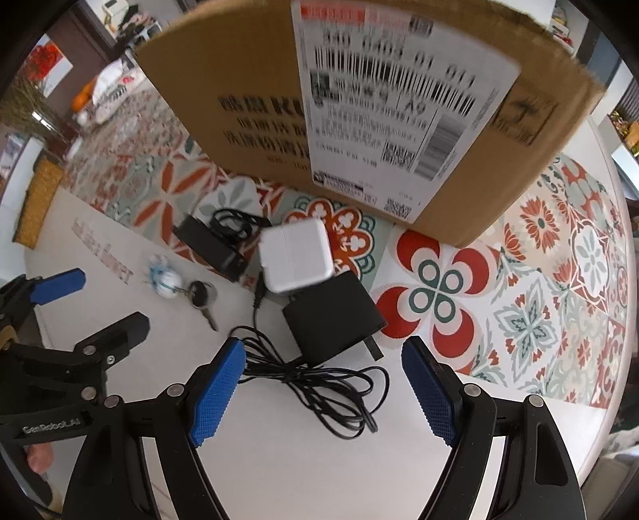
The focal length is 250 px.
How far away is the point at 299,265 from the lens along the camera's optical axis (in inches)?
5.95

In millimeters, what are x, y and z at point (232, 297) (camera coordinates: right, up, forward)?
(-71, -17, 183)

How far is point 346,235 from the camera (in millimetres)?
181

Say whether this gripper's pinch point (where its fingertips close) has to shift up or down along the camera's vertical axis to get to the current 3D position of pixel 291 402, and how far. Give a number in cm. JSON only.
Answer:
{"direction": "down", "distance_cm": 5.4}

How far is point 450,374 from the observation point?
0.080 m

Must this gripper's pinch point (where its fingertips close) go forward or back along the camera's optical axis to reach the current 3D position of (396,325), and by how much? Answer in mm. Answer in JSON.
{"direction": "forward", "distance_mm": 32}

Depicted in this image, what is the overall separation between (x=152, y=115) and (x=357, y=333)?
18.55 inches

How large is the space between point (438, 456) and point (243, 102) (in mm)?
266

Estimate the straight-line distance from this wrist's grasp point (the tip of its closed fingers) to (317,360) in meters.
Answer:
0.012

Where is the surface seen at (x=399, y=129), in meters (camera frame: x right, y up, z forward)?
(0.033, 0.062, 0.088)

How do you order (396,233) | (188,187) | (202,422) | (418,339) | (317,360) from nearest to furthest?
(202,422), (418,339), (317,360), (396,233), (188,187)

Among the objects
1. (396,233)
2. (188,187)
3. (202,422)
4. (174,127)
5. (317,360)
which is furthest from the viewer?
(174,127)

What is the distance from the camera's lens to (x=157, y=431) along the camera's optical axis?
1.95 inches

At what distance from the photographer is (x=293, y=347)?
16.8 centimetres

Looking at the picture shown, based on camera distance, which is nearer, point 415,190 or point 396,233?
point 415,190

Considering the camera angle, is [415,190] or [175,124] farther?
[175,124]

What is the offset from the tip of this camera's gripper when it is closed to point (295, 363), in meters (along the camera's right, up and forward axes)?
(-0.017, -0.015, 0.008)

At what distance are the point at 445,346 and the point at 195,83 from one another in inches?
9.25

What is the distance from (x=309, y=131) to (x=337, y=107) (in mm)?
27

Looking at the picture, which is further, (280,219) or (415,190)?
(280,219)

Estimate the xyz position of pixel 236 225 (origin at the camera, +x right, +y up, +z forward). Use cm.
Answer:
(-7.2, 4.2, 19.4)

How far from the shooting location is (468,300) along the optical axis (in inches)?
6.19

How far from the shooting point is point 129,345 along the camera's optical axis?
98mm

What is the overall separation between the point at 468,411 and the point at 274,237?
0.142m

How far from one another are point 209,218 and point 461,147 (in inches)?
8.01

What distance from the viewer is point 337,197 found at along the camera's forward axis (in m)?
0.175

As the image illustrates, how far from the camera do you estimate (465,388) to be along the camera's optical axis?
70 millimetres
